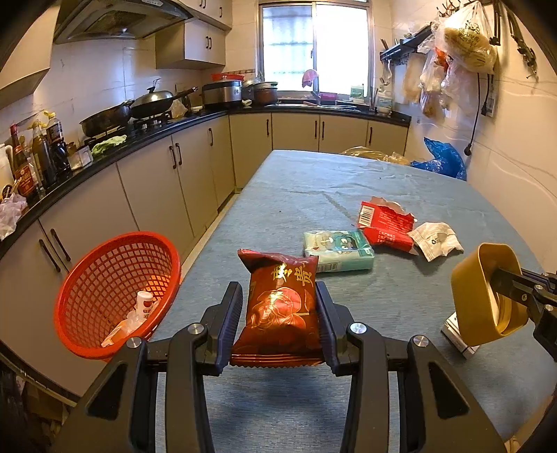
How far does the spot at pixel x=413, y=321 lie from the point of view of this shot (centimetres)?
Approximately 17.0 cm.
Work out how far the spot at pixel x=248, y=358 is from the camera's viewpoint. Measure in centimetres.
Approximately 8.7 cm.
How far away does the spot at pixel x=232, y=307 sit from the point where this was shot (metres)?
Approximately 0.094 m.
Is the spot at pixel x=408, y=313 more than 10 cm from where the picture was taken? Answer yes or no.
Yes.
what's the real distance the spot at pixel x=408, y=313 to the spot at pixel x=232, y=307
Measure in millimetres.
Approximately 183 mm.
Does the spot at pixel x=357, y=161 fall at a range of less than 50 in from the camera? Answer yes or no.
Yes.
